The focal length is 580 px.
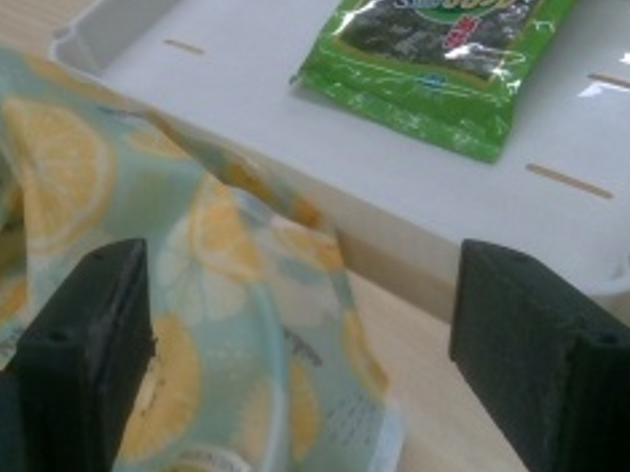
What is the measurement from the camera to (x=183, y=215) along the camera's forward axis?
19.1 cm

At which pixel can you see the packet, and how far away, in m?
(459,9), 0.292 m

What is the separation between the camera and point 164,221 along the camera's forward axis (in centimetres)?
19.1

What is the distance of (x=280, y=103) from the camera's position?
12.46 inches

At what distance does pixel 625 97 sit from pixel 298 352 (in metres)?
0.200

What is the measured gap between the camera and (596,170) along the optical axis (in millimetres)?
263

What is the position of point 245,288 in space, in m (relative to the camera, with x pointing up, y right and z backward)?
(-0.016, -0.021, -0.173)

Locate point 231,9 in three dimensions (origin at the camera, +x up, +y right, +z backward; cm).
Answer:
(14.6, -5.4, -37.1)

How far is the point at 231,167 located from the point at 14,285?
12.0 cm

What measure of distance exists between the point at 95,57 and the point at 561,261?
280mm

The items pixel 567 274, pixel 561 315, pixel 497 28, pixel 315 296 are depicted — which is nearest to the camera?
pixel 561 315

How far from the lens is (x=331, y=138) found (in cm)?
29.6

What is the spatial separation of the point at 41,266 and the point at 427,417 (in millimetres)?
144

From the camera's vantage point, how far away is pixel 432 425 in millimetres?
214

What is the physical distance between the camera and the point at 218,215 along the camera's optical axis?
189 millimetres

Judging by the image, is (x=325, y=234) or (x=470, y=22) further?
(x=470, y=22)

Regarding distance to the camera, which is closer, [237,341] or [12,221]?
[237,341]

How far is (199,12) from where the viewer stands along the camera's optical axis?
14.76 inches
